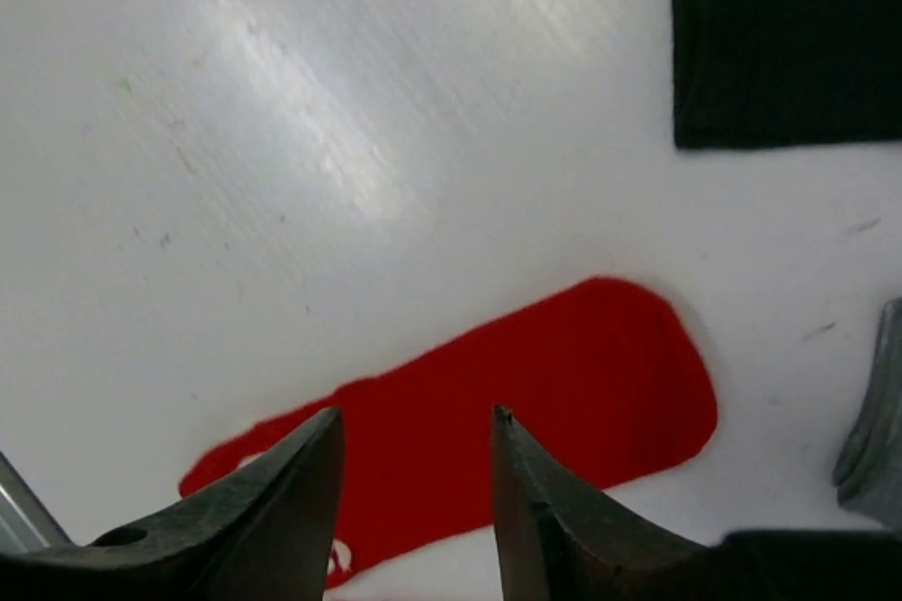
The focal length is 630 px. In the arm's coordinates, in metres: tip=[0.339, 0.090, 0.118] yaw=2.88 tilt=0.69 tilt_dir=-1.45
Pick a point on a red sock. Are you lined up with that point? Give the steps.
Red sock: at (520, 398)
Where the gripper would land, going straight down: (502, 331)
Error right in the picture ~ 0.008 m
Error up in the picture ~ -0.026 m
Picture right, in the arm's axes = (cos(yaw), sin(yaw)) = (cos(2.88), sin(2.88)) = (-0.966, 0.259)
Picture up, in the arm's axes = (-sin(yaw), cos(yaw)) = (-0.259, -0.966)
Move = error right * picture right + error up * picture up = 0.008 * (-0.966, 0.259) + (-0.026) * (-0.259, -0.966) = (-0.001, 0.027) m
New position = tip + move = (0.339, 0.090) + (-0.001, 0.027) = (0.338, 0.117) m
Length of the move = sqrt((-0.001)**2 + 0.027**2) = 0.027 m
Lined up (within 0.02 m)? 0.027 >= 0.02, so no
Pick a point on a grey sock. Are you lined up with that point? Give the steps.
Grey sock: at (888, 422)
Where the gripper would land, going straight down: (502, 331)
Error right in the picture ~ 0.133 m
Error up in the picture ~ -0.020 m
Picture right, in the arm's axes = (cos(yaw), sin(yaw)) = (cos(2.88), sin(2.88)) = (-0.966, 0.259)
Picture up, in the arm's axes = (-sin(yaw), cos(yaw)) = (-0.259, -0.966)
Move = error right * picture right + error up * picture up = 0.133 * (-0.966, 0.259) + (-0.020) * (-0.259, -0.966) = (-0.123, 0.054) m
New position = tip + move = (0.339, 0.090) + (-0.123, 0.054) = (0.216, 0.144) m
Length of the move = sqrt((-0.123)**2 + 0.054**2) = 0.134 m
Lined up (within 0.02 m)? 0.134 >= 0.02, so no
